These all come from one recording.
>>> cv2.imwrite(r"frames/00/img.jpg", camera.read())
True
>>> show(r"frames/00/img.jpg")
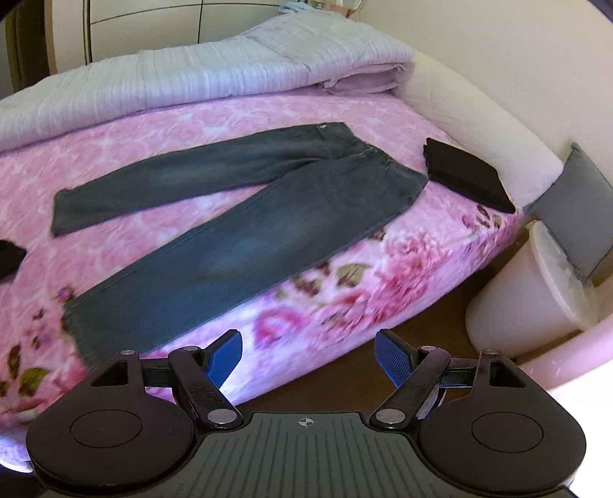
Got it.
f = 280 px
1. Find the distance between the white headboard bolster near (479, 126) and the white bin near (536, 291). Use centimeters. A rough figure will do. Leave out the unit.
65
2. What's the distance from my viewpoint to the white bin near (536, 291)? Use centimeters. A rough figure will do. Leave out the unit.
69
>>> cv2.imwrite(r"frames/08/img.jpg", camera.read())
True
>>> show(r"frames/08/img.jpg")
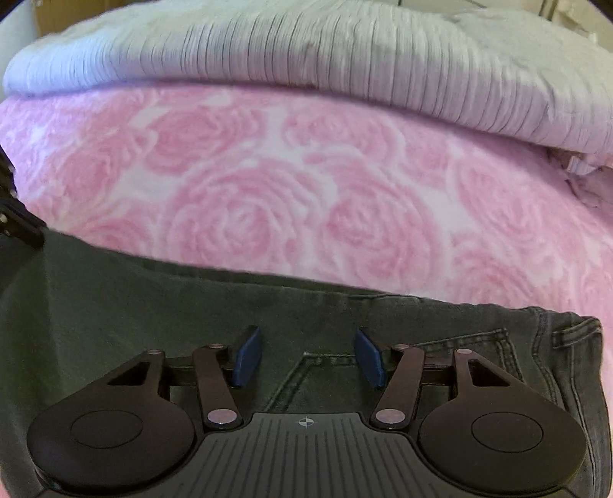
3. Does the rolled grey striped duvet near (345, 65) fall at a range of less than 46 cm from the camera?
Yes
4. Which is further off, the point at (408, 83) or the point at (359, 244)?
point at (408, 83)
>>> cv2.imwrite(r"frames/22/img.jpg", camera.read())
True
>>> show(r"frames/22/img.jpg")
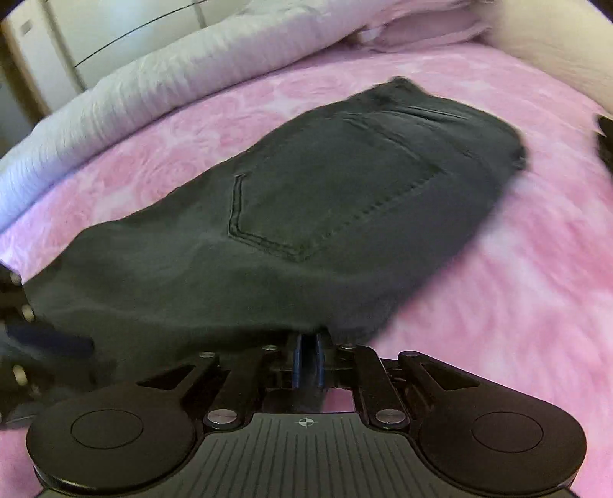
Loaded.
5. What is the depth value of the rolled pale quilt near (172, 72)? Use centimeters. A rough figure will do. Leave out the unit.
39
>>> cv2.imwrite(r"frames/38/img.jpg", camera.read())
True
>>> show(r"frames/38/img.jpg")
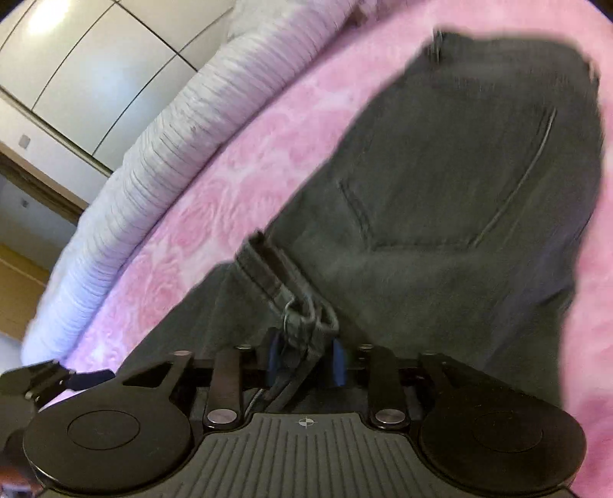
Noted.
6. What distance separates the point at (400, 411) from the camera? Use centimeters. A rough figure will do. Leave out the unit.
6
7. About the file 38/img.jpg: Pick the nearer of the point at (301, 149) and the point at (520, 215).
point at (520, 215)
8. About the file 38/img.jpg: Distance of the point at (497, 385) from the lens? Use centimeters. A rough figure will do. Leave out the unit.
6
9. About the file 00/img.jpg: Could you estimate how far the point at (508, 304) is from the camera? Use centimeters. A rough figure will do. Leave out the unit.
80
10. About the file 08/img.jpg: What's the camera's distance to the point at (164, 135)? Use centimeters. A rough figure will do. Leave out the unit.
24
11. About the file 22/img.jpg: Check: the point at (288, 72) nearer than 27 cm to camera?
No
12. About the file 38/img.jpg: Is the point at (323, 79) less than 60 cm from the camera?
Yes
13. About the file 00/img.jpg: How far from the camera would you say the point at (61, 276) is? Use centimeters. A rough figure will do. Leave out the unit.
38
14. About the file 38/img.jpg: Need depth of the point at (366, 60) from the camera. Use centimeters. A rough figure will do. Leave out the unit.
32
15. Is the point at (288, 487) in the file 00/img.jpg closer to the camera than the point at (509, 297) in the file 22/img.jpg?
Yes
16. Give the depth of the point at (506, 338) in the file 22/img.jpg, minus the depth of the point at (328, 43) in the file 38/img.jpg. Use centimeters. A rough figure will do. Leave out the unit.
-26
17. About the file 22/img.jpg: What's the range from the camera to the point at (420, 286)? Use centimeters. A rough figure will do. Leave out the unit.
17
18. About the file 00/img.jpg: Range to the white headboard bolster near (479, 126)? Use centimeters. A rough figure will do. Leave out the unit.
82
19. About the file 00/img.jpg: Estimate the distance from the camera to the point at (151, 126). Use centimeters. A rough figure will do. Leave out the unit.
67
